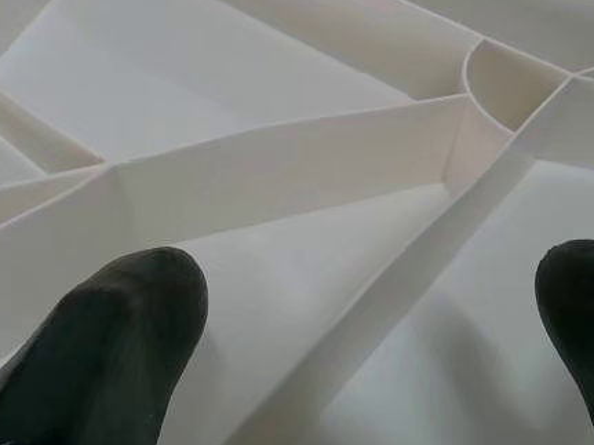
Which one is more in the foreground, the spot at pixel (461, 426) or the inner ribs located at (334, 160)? the spot at pixel (461, 426)
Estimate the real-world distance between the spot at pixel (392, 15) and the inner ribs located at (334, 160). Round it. 6 centimeters
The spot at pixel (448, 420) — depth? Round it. 13 centimeters
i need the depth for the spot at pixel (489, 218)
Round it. 16 centimeters
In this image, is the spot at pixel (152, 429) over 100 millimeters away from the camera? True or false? false
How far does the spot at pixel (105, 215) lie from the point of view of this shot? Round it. 14 centimeters
